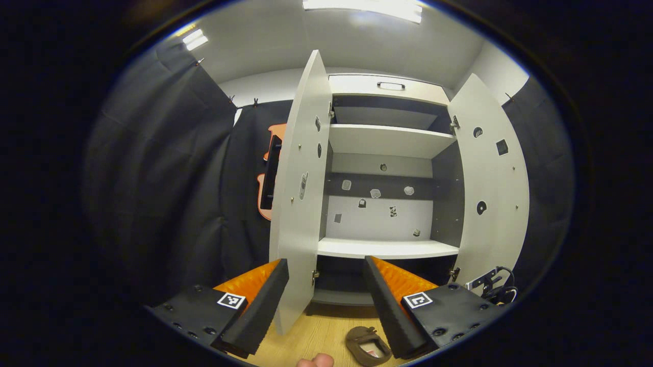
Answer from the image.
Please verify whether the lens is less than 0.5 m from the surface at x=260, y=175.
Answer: no
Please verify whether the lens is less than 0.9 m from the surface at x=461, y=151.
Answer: yes
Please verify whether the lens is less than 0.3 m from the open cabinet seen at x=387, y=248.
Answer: no
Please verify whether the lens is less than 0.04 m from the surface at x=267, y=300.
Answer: no
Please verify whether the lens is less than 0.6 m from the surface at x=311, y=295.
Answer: yes
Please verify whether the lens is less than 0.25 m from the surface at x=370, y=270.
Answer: yes
